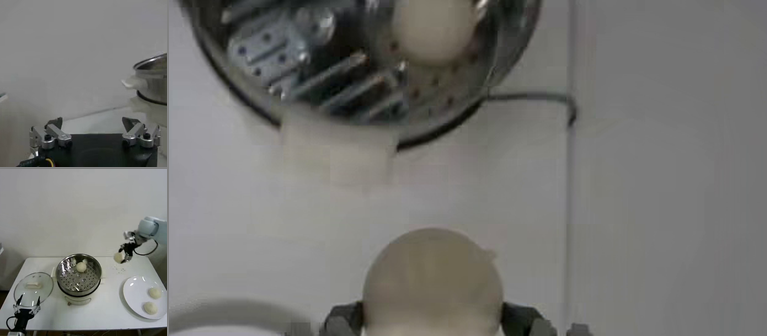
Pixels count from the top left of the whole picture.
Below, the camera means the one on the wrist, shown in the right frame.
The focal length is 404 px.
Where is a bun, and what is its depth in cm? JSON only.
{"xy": [431, 288], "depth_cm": 22.2}
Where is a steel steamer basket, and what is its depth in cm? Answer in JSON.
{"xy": [363, 43], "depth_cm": 36.8}
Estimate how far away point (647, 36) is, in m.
0.557
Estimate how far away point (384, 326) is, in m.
0.224
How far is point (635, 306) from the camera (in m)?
0.462
